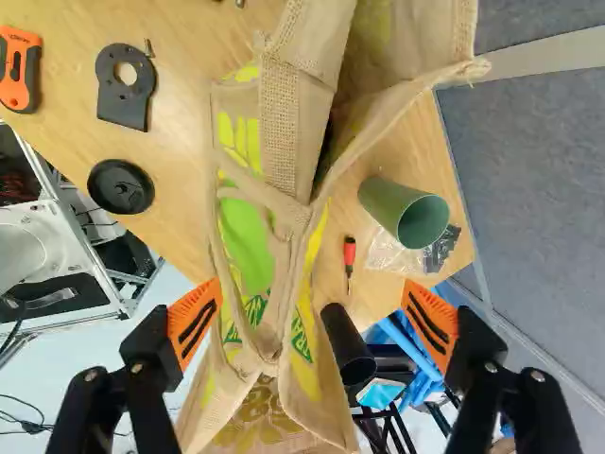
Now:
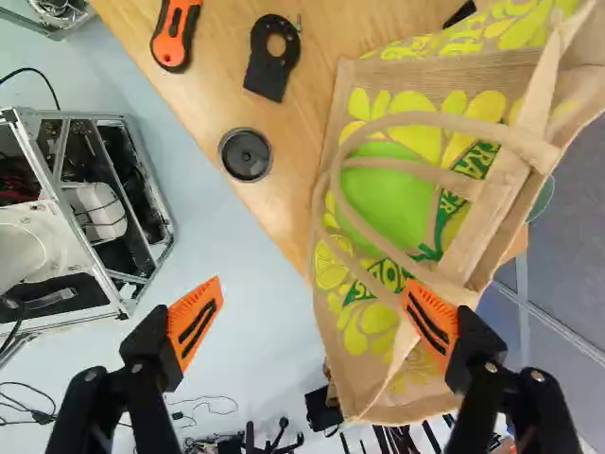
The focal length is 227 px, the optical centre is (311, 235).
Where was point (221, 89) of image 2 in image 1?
[79, 123]
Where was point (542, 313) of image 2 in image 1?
[507, 321]
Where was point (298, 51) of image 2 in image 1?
[154, 77]
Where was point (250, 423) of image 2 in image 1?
hidden
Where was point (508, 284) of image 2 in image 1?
[471, 290]
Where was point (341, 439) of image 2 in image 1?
hidden
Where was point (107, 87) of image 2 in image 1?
hidden
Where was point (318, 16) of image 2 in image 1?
[170, 39]
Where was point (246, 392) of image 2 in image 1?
hidden
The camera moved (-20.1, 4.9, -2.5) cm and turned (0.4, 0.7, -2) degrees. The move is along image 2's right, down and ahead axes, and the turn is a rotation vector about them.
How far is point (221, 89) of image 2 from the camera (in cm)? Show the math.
In image 1: (79, 123)
Lens distortion: too large to triangulate
Depth by eye ≈ 34.5 cm
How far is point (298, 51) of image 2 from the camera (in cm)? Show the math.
In image 1: (154, 77)
Lens distortion: small
Without the rotation = (154, 77) rotated by (-0.4, -0.7, 2) degrees = (156, 73)
Disparity in x = 156 - 298 = -142 px
Pixels from centre = 156 - 311 = -155 px
Depth = (focal length · move right - pixels from centre · move ahead) / disparity = (227 · (-20.1) - (-155) · (-2.5)) / (-142) = (-4562.7 - 387.5) / (-142) = -4950.2 / (-142) = 34.9 cm
